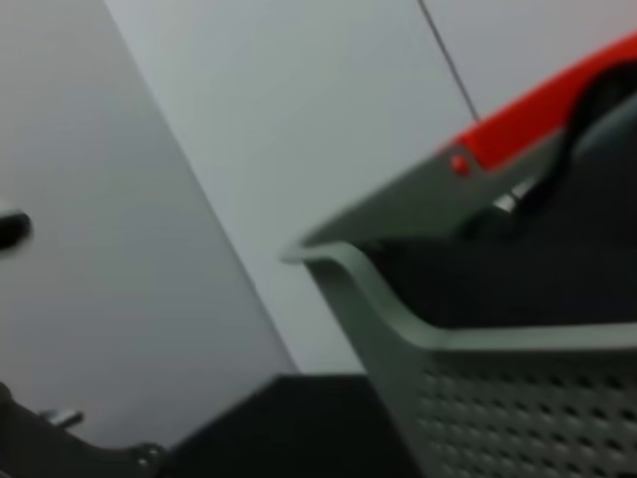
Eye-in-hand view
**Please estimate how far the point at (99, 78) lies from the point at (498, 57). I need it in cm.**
roughly 44.3 cm

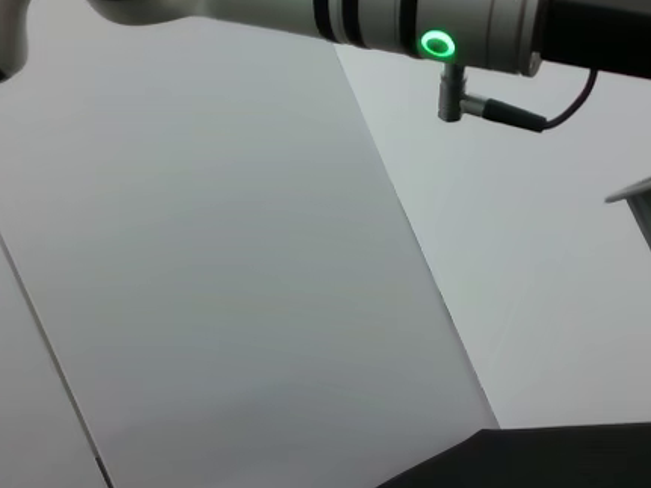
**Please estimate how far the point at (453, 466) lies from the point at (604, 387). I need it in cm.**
roughly 15.6 cm

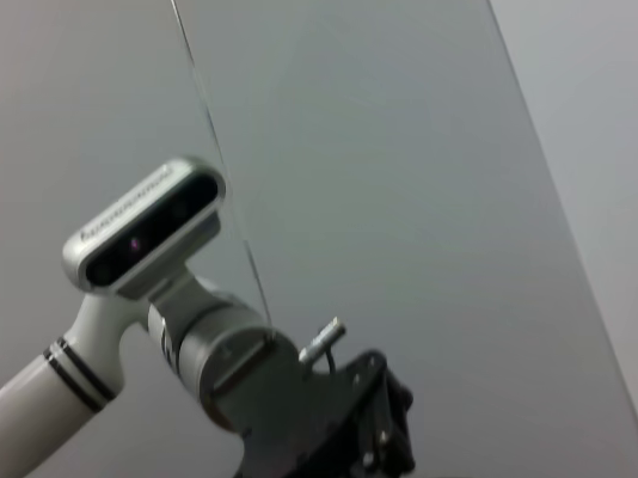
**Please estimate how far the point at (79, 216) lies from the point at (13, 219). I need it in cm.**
roughly 6.7 cm

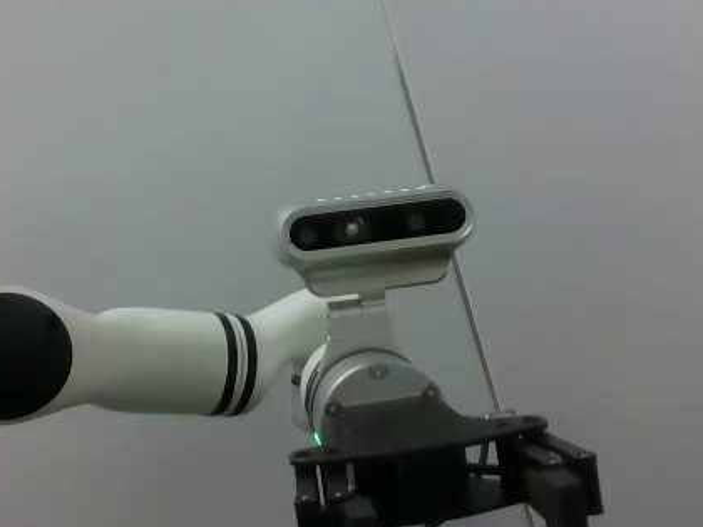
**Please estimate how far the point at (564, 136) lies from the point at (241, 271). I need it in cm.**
roughly 26.3 cm

